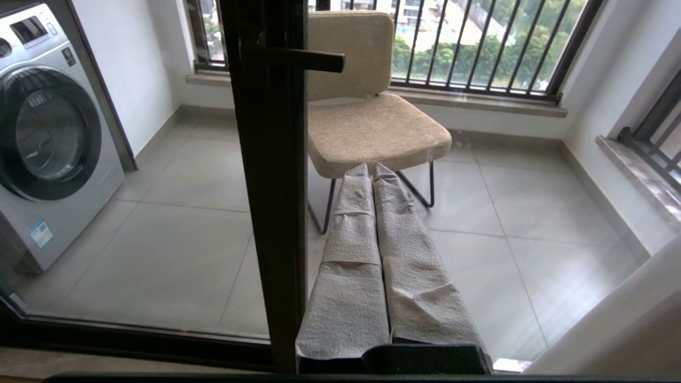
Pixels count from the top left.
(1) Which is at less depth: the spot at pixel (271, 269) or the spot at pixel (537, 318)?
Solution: spot at pixel (271, 269)
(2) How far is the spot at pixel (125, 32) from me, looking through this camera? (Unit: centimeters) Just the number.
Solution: 164
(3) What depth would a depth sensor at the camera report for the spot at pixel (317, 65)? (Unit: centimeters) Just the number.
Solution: 38
